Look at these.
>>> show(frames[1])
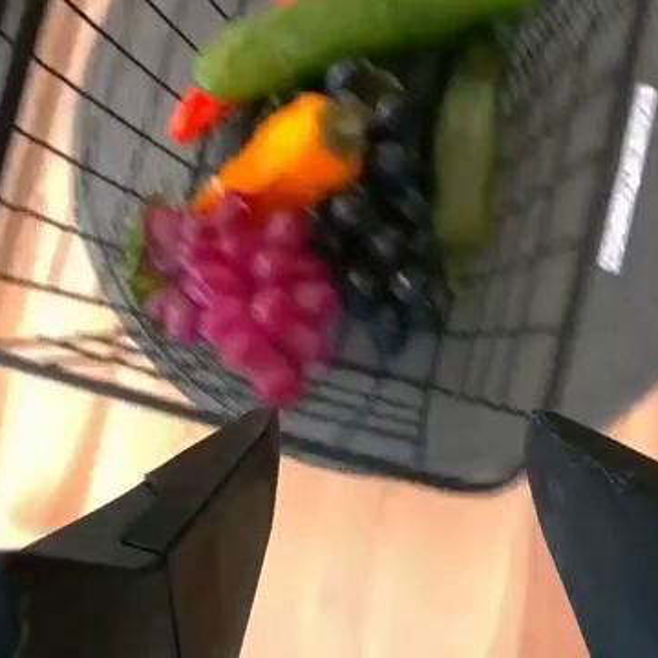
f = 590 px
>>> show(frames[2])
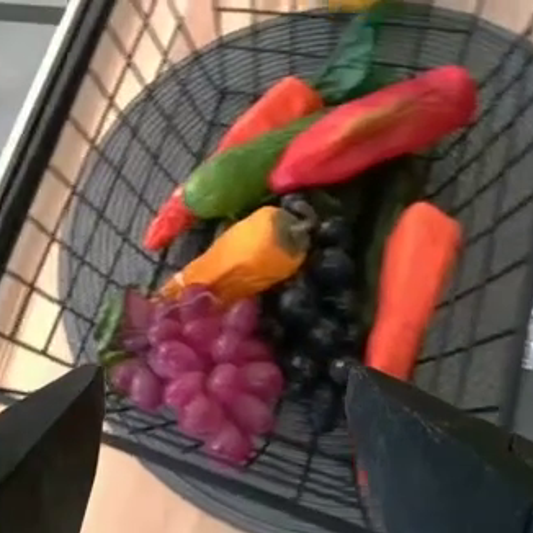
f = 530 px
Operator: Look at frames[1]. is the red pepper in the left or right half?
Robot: left
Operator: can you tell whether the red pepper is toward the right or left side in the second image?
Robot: right
